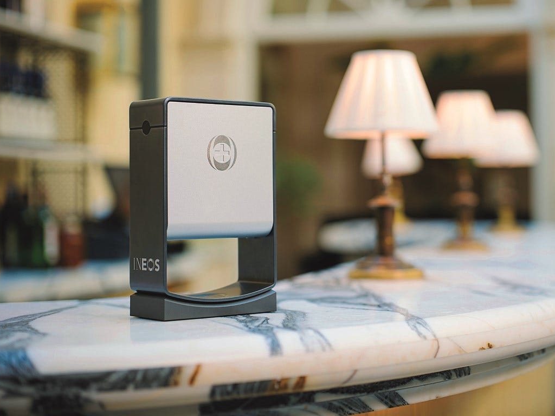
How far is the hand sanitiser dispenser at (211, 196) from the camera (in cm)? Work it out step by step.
Edge pixels: (199, 98), (199, 318)
True span: about 29.1 cm
Span in the image = 318 - 98 = 220 px
Focal length: about 730 px
Distance from the camera = focal length * true span / span in the image = 730 * 29.1 / 220 = 96.6 cm
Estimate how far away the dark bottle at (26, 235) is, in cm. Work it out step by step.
Edge pixels: (26, 194), (23, 268)
True span: about 28.4 cm
Span in the image = sqrt((26 - 23)^2 + (268 - 194)^2) = 74 px
Distance from the camera = focal length * true span / span in the image = 730 * 28.4 / 74 = 280.2 cm
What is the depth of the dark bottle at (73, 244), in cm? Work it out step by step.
Edge pixels: (71, 214), (72, 267)
True span: about 20.8 cm
Span in the image = sqrt((72 - 71)^2 + (267 - 214)^2) = 53 px
Distance from the camera = focal length * true span / span in the image = 730 * 20.8 / 53 = 286.5 cm
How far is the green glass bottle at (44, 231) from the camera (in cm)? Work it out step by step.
Edge pixels: (40, 185), (40, 268)
True span: about 31.8 cm
Span in the image = 268 - 185 = 83 px
Distance from the camera = focal length * true span / span in the image = 730 * 31.8 / 83 = 279.7 cm
